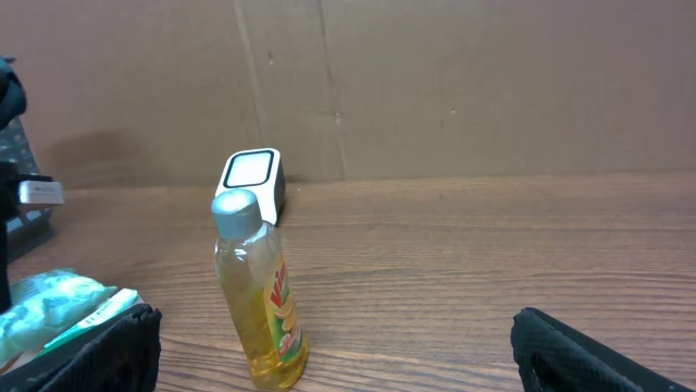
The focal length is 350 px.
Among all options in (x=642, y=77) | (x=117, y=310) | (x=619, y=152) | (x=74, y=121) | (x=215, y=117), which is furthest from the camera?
(x=74, y=121)

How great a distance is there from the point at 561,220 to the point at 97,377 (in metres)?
0.500

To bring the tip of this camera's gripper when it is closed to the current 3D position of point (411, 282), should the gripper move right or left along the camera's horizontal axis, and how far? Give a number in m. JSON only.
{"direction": "right", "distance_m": 0.072}

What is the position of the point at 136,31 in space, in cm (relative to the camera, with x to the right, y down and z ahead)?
(-37.3, -29.2, 62.5)

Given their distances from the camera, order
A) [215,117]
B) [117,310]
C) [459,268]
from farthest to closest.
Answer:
[215,117]
[459,268]
[117,310]

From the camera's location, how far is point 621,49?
0.480 meters

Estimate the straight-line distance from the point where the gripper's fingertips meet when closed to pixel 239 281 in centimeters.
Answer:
16.5

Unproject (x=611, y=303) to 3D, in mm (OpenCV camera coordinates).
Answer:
(245, 100, 320)

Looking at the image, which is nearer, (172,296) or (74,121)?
(172,296)

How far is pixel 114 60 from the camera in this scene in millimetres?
661

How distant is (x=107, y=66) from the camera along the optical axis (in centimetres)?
67.1

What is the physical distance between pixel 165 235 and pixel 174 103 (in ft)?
0.892

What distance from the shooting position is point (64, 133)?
764mm

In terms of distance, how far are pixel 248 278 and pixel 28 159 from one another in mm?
552

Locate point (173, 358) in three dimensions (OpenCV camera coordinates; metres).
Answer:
(-0.160, 0.153, 0.326)

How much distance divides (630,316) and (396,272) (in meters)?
0.214

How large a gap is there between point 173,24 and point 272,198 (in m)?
0.369

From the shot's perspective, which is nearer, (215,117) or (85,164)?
(215,117)

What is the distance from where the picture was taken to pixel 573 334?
0.075 meters

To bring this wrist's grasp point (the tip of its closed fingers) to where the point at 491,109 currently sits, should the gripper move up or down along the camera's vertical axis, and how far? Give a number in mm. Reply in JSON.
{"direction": "up", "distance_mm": 167}

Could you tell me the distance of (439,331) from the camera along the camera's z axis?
1.037 ft

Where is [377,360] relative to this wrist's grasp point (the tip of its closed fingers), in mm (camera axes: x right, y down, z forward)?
(28, 106, 202)

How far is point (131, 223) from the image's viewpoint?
60.6cm

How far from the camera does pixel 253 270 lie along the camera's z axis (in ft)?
0.795

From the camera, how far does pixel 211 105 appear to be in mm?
655

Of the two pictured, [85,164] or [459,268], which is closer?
[459,268]

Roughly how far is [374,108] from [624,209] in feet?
1.246
